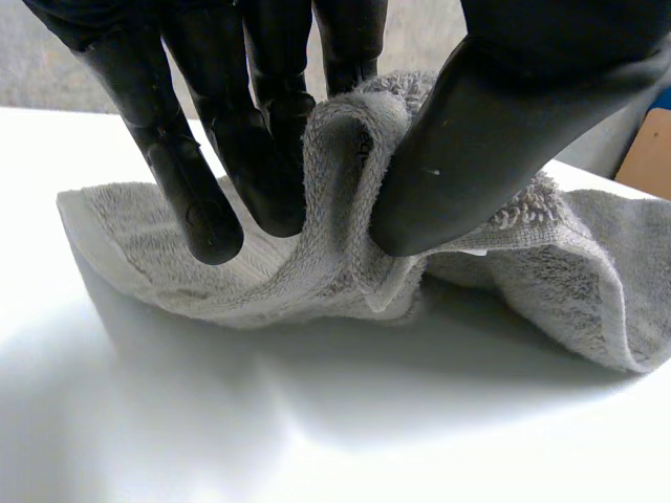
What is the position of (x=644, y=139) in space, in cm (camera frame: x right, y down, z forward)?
(91.6, -34.3, 121.4)

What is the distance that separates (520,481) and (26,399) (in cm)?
19.8

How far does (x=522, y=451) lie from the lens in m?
0.181

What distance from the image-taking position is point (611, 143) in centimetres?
122.6

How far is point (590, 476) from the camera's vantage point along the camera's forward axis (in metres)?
0.176

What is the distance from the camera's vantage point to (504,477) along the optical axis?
0.551ft

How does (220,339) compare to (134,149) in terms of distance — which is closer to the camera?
(220,339)

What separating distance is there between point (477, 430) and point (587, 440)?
55mm

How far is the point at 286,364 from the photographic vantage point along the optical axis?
0.197 metres

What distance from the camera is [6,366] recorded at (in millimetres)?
168

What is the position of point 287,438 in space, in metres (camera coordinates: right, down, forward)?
(-0.019, 0.073, 0.163)

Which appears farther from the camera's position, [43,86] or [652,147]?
[652,147]

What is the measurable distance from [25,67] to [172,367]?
54.3 cm

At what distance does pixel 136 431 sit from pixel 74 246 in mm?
143

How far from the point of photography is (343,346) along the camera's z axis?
0.215m

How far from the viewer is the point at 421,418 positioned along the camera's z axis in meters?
0.185
